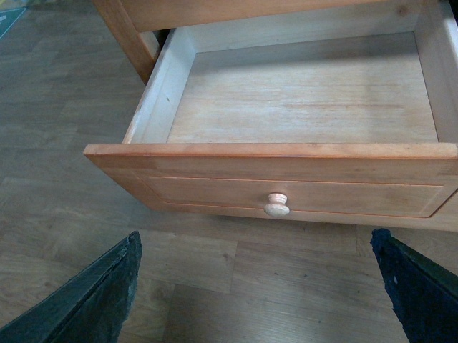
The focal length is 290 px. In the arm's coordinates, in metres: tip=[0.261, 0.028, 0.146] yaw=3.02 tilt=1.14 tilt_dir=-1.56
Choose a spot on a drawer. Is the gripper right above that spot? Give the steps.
Drawer: at (325, 108)
Going straight down, the gripper lands at: (304, 341)
Gap right in the picture ≈ 0.070 m
Gap up in the picture ≈ 0.244 m
Picture right, in the arm's axes = (cos(yaw), sin(yaw)) = (cos(3.02), sin(3.02)) = (-0.993, 0.121)
Picture up, in the arm's axes = (-sin(yaw), cos(yaw)) = (-0.121, -0.993)
Move = gap right * picture right + gap up * picture up = 0.070 * (-0.993, 0.121) + 0.244 * (-0.121, -0.993) = (-0.099, -0.234) m
New position = tip + move = (0.261, 0.028) + (-0.099, -0.234) = (0.162, -0.206) m
Length of the move = sqrt((-0.099)^2 + (-0.234)^2) = 0.254 m
Lined up (within 0.02 m)? 0.254 >= 0.02, so no
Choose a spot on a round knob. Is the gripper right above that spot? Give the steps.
Round knob: at (275, 209)
Going straight down, the gripper lands at: (304, 341)
Gap right in the picture ≈ -0.003 m
Gap up in the picture ≈ 0.088 m
Picture right, in the arm's axes = (cos(yaw), sin(yaw)) = (cos(3.02), sin(3.02)) = (-0.993, 0.121)
Picture up, in the arm's axes = (-sin(yaw), cos(yaw)) = (-0.121, -0.993)
Move = gap right * picture right + gap up * picture up = -0.003 * (-0.993, 0.121) + 0.088 * (-0.121, -0.993) = (-0.008, -0.088) m
New position = tip + move = (0.261, 0.028) + (-0.008, -0.088) = (0.253, -0.060) m
Length of the move = sqrt((-0.008)^2 + (-0.088)^2) = 0.088 m
Lined up (within 0.02 m)? 0.088 >= 0.02, so no
